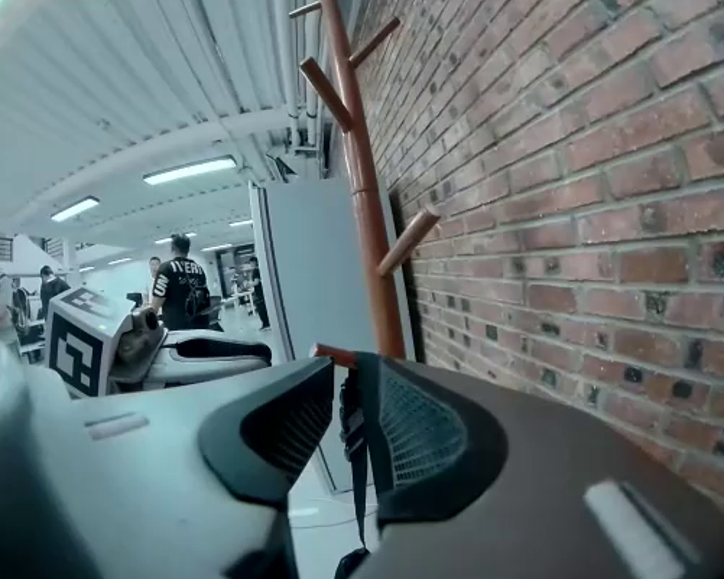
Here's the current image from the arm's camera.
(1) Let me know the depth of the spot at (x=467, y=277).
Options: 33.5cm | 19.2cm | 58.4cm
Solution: 58.4cm
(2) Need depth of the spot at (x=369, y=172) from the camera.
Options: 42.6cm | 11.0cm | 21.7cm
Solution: 21.7cm
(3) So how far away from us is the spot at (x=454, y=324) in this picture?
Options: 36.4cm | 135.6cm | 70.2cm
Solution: 70.2cm
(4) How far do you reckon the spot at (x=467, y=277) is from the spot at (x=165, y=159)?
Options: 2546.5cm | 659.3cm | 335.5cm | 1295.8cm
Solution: 335.5cm
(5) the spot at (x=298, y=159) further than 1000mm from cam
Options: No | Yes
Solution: Yes
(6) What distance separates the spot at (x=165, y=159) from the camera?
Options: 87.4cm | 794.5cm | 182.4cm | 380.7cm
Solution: 182.4cm
